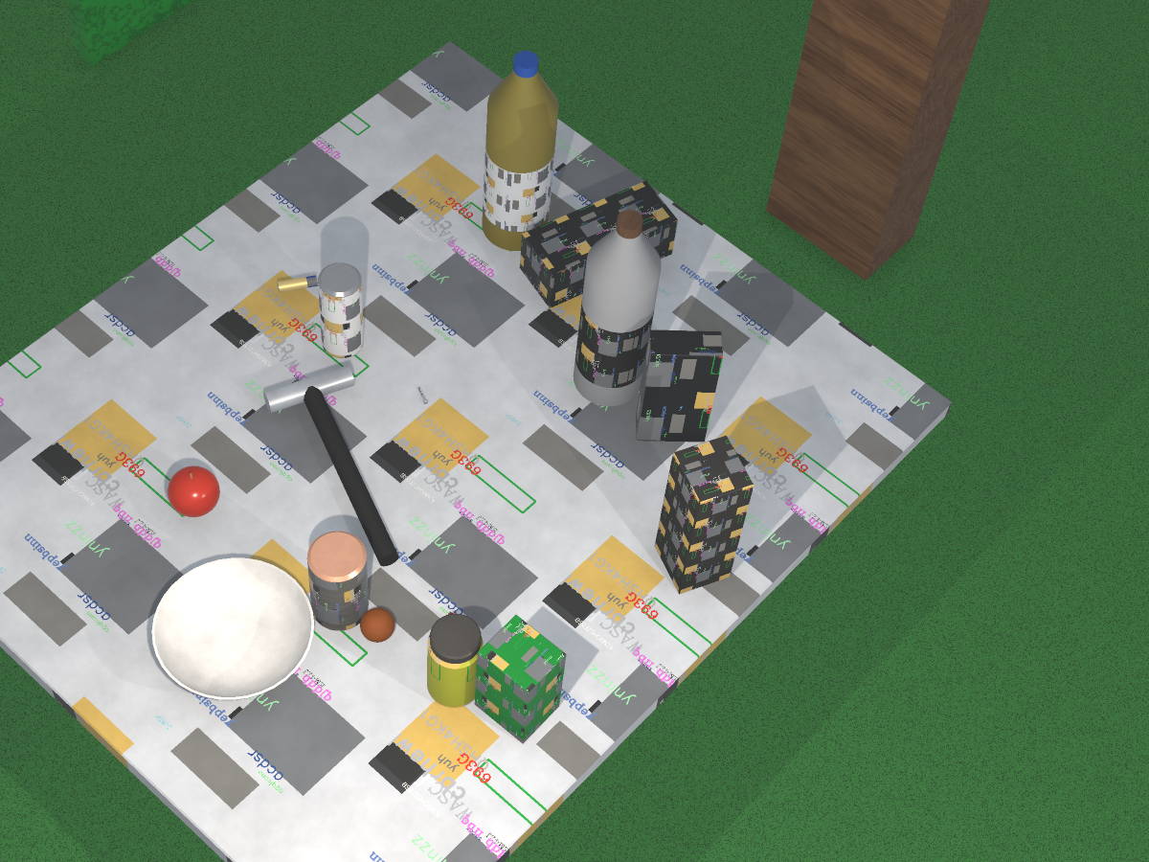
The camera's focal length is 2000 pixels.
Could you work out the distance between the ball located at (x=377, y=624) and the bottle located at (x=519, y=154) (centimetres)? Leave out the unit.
62
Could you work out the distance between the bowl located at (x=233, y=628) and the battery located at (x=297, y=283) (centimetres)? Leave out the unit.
50
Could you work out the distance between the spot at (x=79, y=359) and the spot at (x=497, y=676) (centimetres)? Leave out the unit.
72
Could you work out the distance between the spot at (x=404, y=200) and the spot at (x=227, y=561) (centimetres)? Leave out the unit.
62
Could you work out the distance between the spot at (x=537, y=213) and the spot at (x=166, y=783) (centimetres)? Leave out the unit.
88
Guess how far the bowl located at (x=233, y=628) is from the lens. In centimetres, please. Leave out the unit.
230
